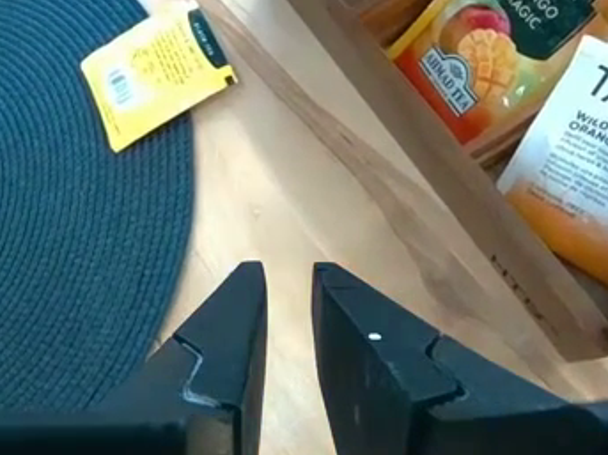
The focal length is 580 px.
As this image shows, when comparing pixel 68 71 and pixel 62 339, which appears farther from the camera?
pixel 68 71

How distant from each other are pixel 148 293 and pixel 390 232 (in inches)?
4.68

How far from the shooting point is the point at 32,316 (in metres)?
0.283

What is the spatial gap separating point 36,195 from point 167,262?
0.089 m

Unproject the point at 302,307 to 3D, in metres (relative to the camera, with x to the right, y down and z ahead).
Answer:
(-0.002, 0.036, 0.265)

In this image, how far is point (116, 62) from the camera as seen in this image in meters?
0.307

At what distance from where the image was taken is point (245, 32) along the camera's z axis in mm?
307

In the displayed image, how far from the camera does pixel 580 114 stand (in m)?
0.209

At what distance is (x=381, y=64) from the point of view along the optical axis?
236mm

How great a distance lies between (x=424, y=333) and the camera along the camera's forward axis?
78 millimetres

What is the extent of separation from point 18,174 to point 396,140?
0.205 meters

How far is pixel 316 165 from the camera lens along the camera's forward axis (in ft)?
0.921

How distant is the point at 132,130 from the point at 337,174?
0.110m

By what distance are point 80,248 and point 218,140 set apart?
9.1cm

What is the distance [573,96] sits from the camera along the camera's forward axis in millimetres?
208

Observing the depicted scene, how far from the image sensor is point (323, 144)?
28.3 centimetres

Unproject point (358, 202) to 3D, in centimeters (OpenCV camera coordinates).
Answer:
(2.5, -1.2, 27.3)

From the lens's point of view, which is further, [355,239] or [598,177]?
[355,239]

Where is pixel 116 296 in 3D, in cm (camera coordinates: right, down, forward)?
(-9.3, 3.4, 27.8)

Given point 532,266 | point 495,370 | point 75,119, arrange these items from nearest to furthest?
point 495,370 → point 532,266 → point 75,119

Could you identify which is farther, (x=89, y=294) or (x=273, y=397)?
(x=89, y=294)

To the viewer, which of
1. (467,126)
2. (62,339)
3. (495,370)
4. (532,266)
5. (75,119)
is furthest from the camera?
(75,119)

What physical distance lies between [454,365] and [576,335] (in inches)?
6.43
